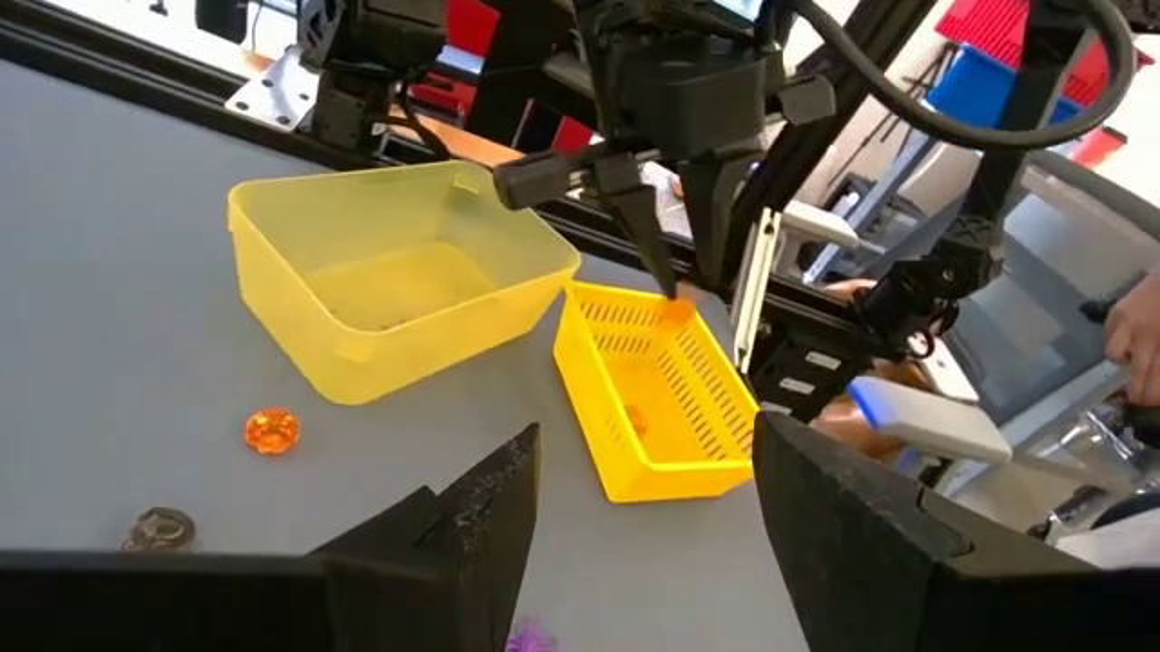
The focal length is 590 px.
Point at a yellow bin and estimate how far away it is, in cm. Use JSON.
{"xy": [401, 274], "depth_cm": 41.3}
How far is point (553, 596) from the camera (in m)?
0.289
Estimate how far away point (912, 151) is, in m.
2.358
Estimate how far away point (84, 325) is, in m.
0.286
